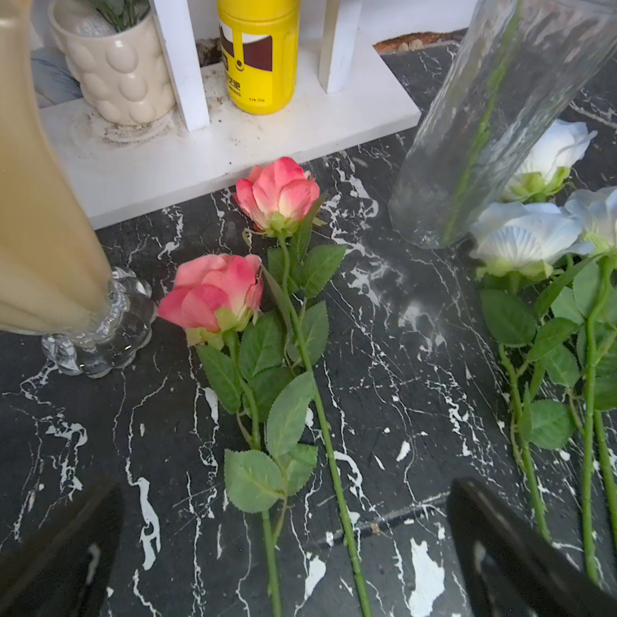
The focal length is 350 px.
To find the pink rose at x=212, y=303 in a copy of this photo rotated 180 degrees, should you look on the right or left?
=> Right.
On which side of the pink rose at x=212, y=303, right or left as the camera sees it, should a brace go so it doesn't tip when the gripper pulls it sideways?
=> Right.
